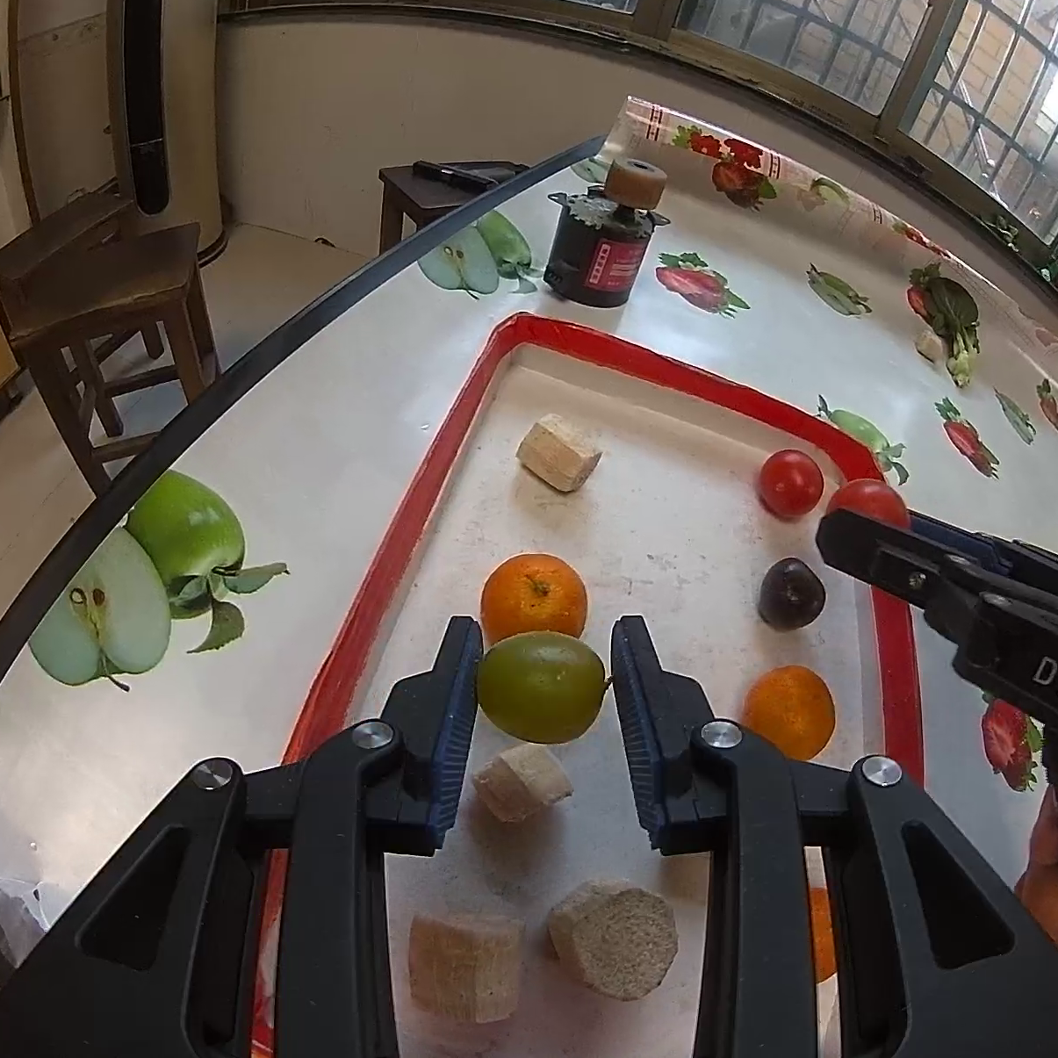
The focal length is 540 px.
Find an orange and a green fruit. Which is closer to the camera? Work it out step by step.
Orange: pixel (535, 599), depth ≈ 15.9 cm
Green fruit: pixel (539, 685), depth ≈ 10.5 cm
Compare the depths: 10.5 < 15.9
Closer: green fruit
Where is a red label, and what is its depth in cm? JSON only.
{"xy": [603, 255], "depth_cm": 29.0}
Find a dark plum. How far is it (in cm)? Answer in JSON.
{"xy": [793, 589], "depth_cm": 19.0}
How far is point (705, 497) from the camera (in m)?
0.237
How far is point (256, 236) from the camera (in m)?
1.612
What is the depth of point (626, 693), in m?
0.097
